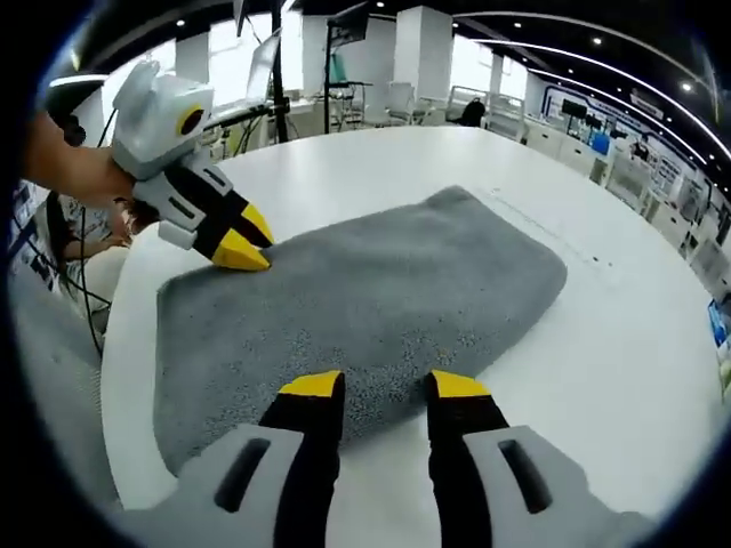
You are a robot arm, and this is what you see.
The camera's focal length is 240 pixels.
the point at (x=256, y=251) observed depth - 17.9 cm
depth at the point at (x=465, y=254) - 20.4 cm
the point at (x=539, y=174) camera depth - 47.3 cm
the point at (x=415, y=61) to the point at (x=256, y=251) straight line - 450.6 cm
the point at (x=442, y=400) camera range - 8.0 cm
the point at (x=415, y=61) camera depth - 295.6 cm
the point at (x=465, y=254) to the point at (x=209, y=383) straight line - 21.9 cm
